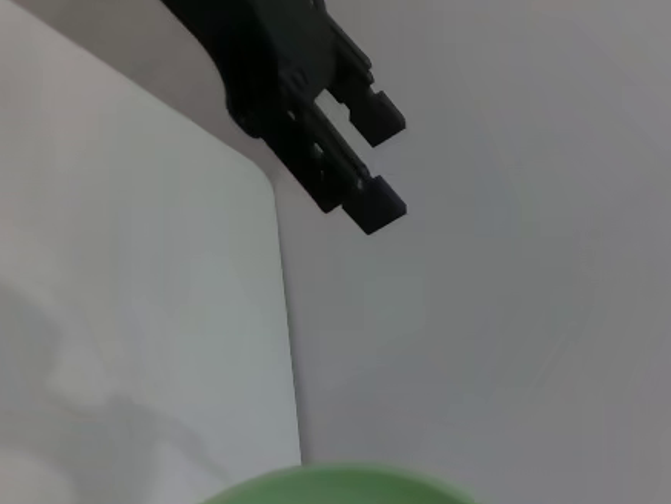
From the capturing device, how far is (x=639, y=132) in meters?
0.579

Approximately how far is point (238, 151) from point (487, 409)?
46.6 centimetres

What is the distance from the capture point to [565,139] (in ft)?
2.051

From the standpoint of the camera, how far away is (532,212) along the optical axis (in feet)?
2.028

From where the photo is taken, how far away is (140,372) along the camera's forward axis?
0.595 metres

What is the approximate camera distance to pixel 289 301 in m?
0.782

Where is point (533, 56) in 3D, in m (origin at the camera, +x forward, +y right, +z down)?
(0.685, 0.146, -0.144)

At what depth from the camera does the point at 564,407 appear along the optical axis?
20.91 inches

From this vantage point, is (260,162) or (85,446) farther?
(260,162)

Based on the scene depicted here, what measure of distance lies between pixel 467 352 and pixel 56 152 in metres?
0.314

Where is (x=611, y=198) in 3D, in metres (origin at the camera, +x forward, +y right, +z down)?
(0.573, 0.172, -0.033)

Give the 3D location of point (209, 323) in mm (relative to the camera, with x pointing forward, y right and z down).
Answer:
(681, -91, 52)

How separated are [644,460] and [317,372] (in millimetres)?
291

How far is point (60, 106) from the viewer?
27.37 inches

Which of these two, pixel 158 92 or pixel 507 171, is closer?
pixel 507 171

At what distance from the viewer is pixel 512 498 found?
1.738 ft

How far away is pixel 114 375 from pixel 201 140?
0.302m

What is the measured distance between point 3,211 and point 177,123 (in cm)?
24.7

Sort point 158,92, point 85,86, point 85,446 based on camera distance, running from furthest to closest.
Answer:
point 158,92, point 85,86, point 85,446

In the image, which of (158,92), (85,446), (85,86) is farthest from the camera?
(158,92)

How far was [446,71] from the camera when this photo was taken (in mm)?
758

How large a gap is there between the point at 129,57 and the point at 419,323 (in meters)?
0.783
